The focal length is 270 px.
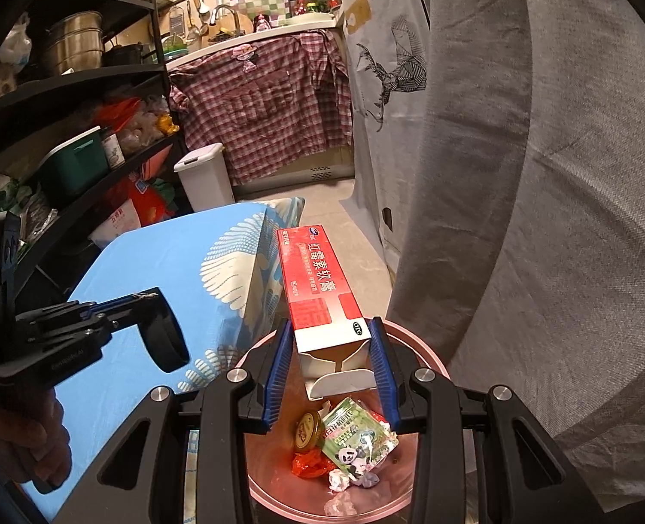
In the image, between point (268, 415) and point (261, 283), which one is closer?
point (268, 415)

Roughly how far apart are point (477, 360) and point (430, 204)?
0.20 metres

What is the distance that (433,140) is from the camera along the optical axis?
0.23 metres

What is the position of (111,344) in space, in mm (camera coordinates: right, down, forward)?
(-318, 123, 287)

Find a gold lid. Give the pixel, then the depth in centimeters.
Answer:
[308,430], 35.2 centimeters

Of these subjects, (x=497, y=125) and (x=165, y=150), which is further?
(x=165, y=150)

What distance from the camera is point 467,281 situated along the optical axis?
0.28 meters

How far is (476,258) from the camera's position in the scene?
0.25 metres

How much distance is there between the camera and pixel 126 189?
0.76 m

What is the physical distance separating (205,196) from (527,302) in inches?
46.48

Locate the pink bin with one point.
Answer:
[263,499]

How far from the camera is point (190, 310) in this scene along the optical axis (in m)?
0.32

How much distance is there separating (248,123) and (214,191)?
1.172 feet

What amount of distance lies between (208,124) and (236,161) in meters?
0.24

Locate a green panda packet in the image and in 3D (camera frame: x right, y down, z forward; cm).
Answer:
[358, 449], at (5.3, 28.3, 32.2)

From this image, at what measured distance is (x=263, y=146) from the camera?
1.15 m

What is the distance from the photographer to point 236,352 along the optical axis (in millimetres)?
295

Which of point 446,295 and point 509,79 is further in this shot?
point 446,295

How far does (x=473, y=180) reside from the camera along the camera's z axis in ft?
0.71

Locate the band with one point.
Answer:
(163, 333)

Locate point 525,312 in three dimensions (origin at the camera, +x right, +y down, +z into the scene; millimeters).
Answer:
(177, 45, 177)
